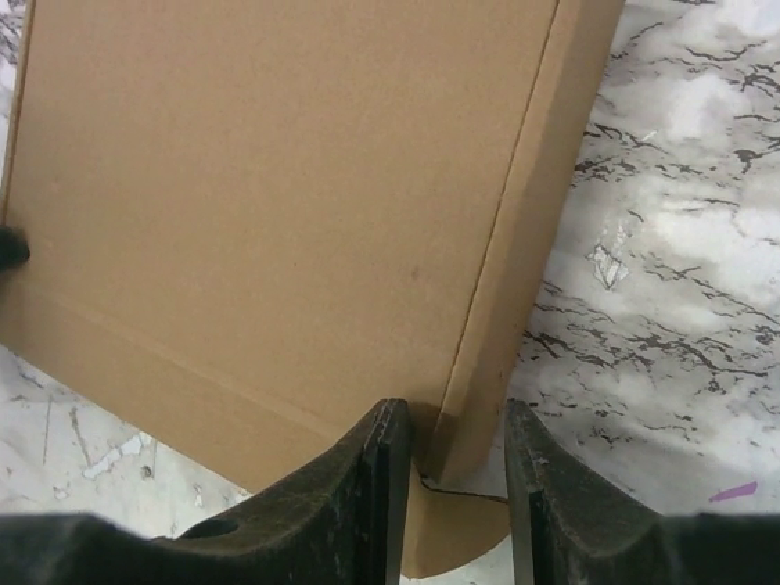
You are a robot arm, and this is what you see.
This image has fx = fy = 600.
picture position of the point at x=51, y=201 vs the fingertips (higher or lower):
higher
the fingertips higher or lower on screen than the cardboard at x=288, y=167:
lower
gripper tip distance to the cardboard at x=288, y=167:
8 cm
